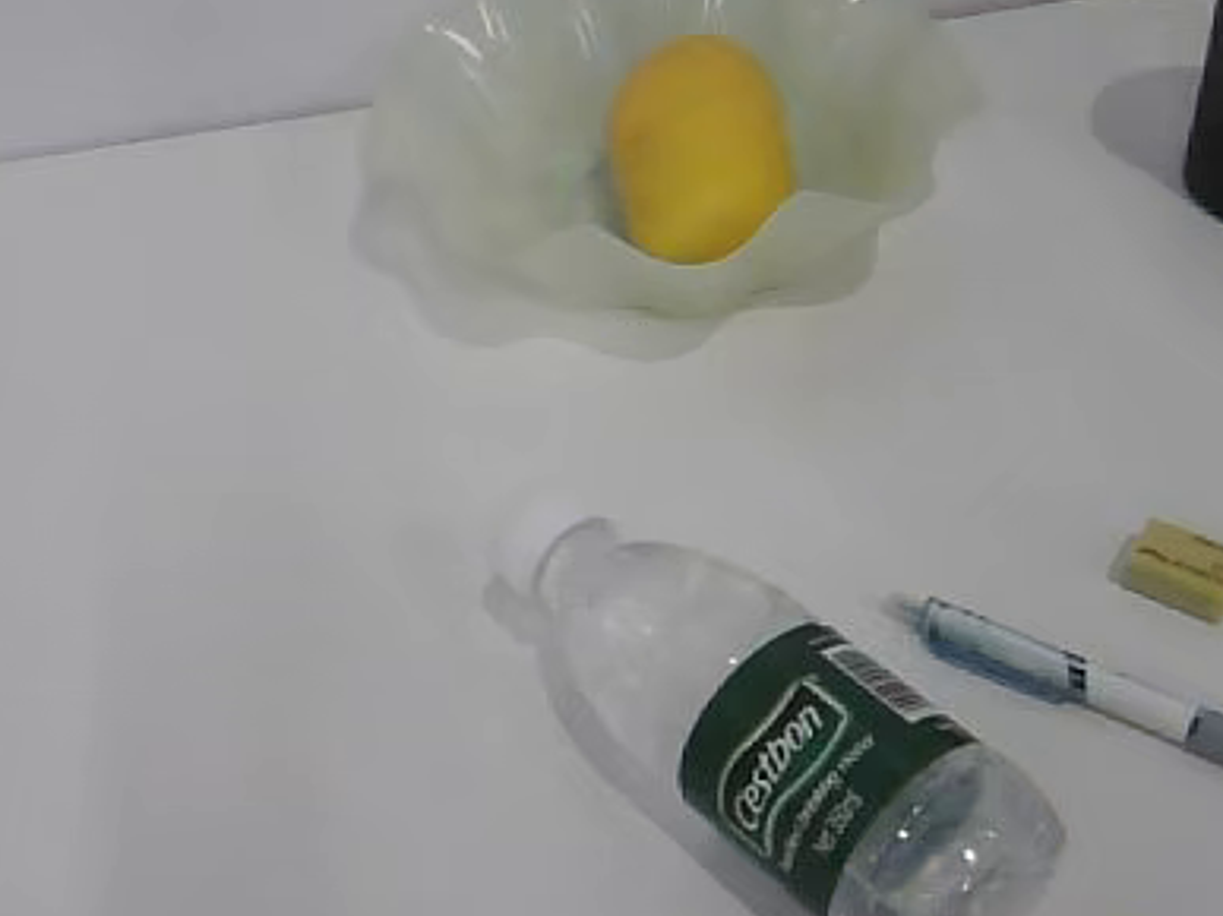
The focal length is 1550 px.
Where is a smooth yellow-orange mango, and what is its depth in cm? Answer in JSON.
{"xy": [699, 121], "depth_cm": 53.8}
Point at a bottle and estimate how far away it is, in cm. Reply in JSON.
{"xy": [902, 832], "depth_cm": 35.2}
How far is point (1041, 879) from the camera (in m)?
0.378
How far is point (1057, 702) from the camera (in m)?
0.438
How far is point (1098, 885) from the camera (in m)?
0.399
